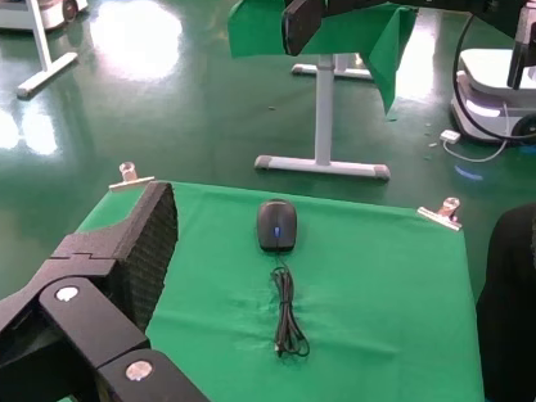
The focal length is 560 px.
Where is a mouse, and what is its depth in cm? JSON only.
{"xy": [276, 222], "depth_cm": 84.1}
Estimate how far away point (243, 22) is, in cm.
186.4
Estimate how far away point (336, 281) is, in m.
0.788
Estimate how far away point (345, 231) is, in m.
0.878
